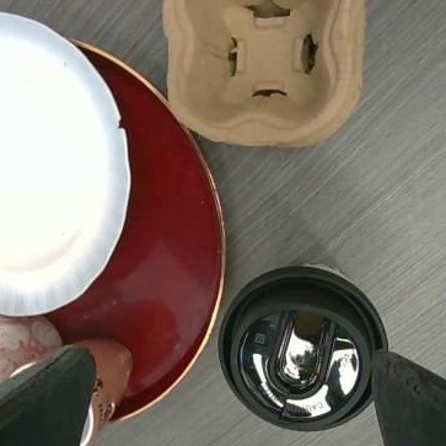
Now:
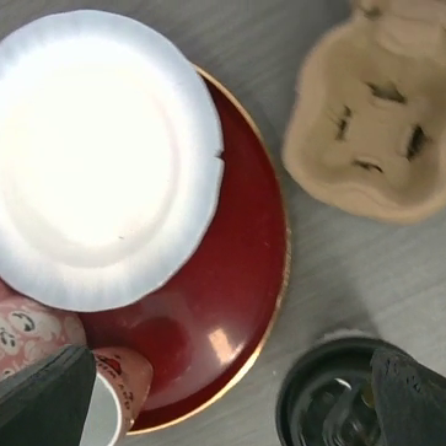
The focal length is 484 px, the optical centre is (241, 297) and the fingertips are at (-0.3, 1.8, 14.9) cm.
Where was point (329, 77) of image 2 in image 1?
[194, 10]
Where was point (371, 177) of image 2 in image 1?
[270, 103]
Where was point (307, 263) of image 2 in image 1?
[248, 209]
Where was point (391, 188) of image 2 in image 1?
[293, 108]
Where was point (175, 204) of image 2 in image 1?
[97, 187]
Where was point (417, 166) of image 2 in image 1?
[315, 78]
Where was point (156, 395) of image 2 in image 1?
[140, 375]
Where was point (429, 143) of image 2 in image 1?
[317, 49]
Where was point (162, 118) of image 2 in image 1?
[63, 104]
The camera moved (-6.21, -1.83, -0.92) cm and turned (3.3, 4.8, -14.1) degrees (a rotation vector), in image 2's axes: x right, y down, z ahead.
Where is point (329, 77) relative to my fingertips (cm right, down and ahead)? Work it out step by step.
Match in image 1: (194, 10)
Lens distortion: small
Corrected for the turn = (194, 10) rotated by (-3.3, -4.8, 14.1) degrees = (222, 37)
Disparity in x = 222 - 329 = -107 px
Pixels from centre = 222 - 241 = -19 px
Depth = (focal length · move right - pixels from centre · move ahead) / disparity = (484 · (-6.21) - (-19) · (-0.92)) / (-107) = (-3005.64 - 17.48) / (-107) = -3023.12 / (-107) = 28.3 cm
Right of the camera = (x - centre x) · depth / focal length = (329 - 241) · 28.3 / 484 = 5.1 cm
Down from the camera = (y - centre y) · depth / focal length = (77 - 297) · 28.3 / 484 = -12.9 cm
Offset = (right, down, depth) - fingertips = (5.1, -12.9, 28.3) - (-0.3, 1.8, 14.9) = (5.4, -14.7, 13.4) cm
Is that point where the fingertips would close? no
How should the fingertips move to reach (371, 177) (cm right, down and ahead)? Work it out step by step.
Match in image 1: (270, 103)
Lens distortion: small
Corrected for the turn = (270, 103) rotated by (-3.3, -4.8, 14.1) degrees = (271, 143)
Disparity in x = 271 - 371 = -100 px
Pixels from centre = 271 - 241 = 30 px
Depth = (focal length · move right - pixels from centre · move ahead) / disparity = (484 · (-6.21) - 30 · (-0.92)) / (-100) = (-3005.64 - (-27.6)) / (-100) = -2978.04 / (-100) = 29.8 cm
Right of the camera = (x - centre x) · depth / focal length = (371 - 241) · 29.8 / 484 = 8.0 cm
Down from the camera = (y - centre y) · depth / focal length = (177 - 297) · 29.8 / 484 = -7.4 cm
Offset = (right, down, depth) - fingertips = (8.0, -7.4, 29.8) - (-0.3, 1.8, 14.9) = (8.3, -9.2, 14.9) cm
Is that point where the fingertips would close? no
